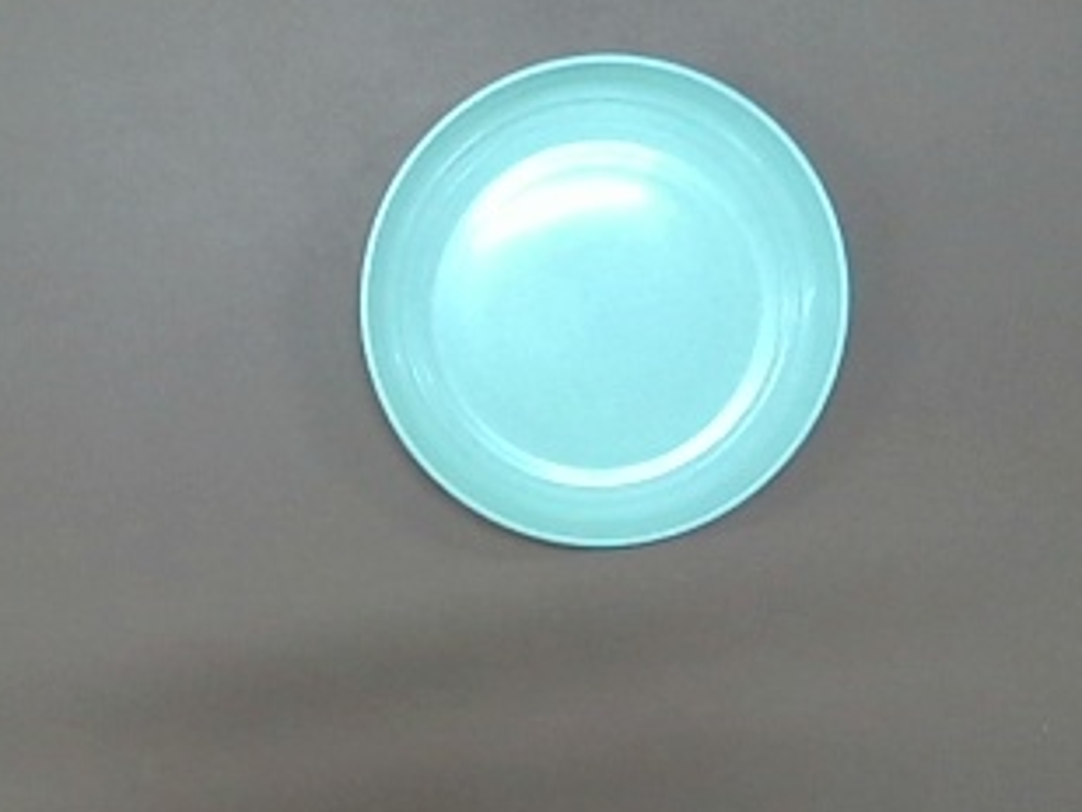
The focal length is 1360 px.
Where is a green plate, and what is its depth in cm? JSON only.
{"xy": [600, 295], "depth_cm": 56.8}
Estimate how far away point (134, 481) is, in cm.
58.3
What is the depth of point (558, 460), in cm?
57.5
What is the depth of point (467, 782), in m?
0.600
